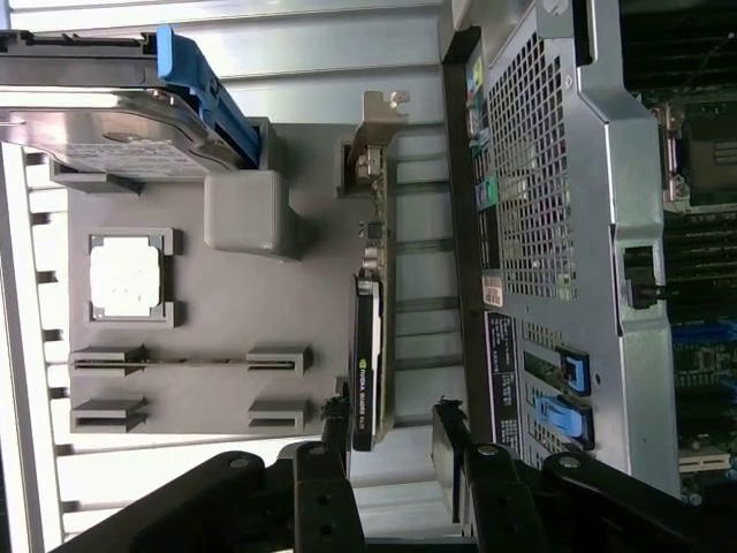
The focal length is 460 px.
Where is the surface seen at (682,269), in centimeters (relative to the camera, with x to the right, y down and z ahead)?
(20.4, -0.9, 29.1)

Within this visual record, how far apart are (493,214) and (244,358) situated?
0.602 ft

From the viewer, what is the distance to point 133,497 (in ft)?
1.028

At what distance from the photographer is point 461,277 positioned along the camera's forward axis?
0.293 metres

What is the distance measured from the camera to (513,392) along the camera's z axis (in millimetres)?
294

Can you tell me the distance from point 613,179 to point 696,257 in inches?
8.04

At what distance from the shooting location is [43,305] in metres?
0.307

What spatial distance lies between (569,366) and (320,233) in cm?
17.9

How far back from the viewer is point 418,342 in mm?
311

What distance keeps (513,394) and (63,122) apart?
27.8cm

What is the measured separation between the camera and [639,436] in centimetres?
14.3

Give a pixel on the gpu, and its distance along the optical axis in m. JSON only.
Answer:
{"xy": [363, 356], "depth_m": 0.229}

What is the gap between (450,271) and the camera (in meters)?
0.308

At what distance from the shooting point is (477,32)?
25.6 centimetres

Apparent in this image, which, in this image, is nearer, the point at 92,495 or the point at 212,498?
the point at 212,498

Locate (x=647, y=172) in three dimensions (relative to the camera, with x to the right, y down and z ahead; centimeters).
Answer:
(8.8, -3.4, 14.0)

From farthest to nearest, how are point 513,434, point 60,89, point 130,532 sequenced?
point 513,434 → point 60,89 → point 130,532

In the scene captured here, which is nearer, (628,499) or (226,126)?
(628,499)
